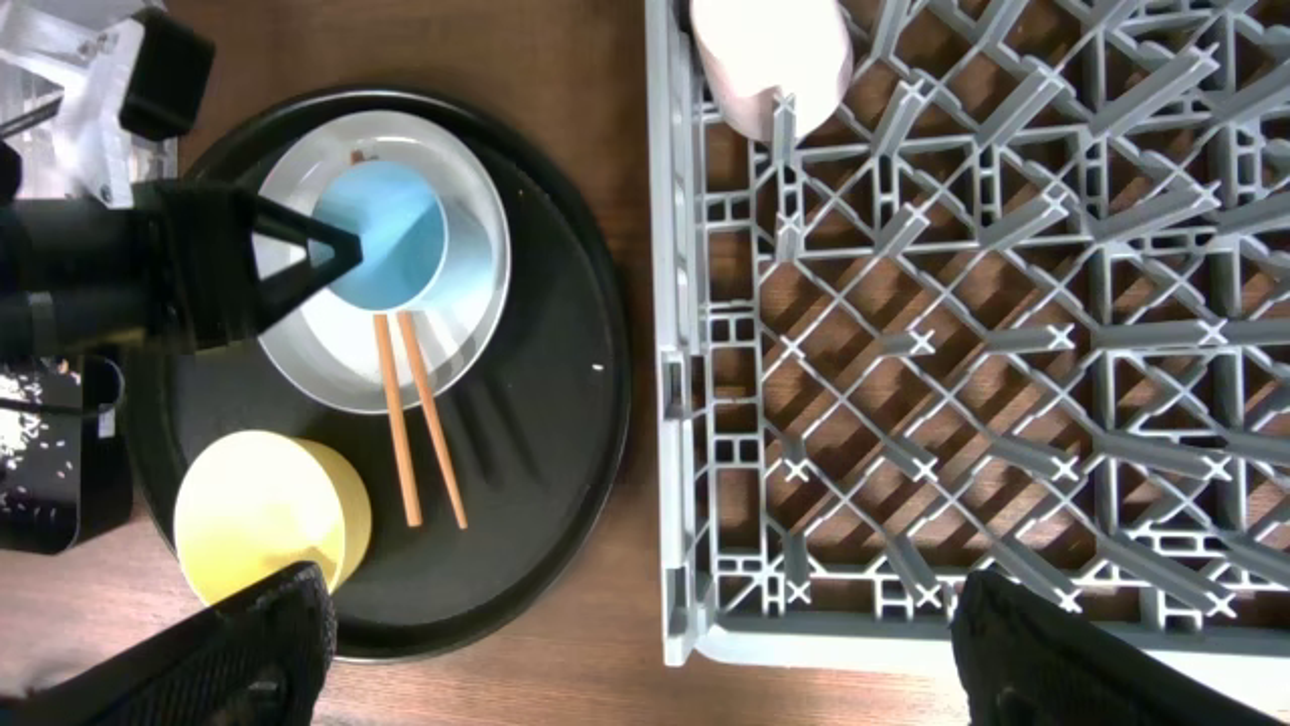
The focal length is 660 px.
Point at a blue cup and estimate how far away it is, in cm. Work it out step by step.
Position in the image: (428, 251)
Edge pixels: (387, 161), (420, 309)
Size in pixels = √((420 − 387)² + (309 − 161)²) = 152 px
Actual size ≈ 7.5 cm
Depth = focal length × actual size ÷ size in pixels = 660 × 7.5 ÷ 152 = 32.6 cm
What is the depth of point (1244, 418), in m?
0.311
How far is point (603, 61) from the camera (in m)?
0.399
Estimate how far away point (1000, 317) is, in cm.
34.3
